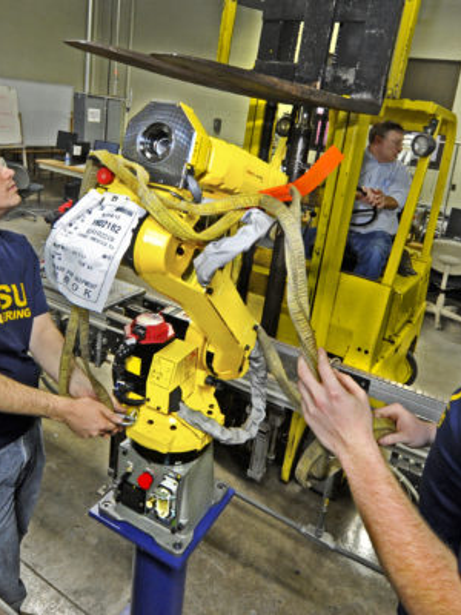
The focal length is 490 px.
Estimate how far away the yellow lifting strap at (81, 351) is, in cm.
146.1
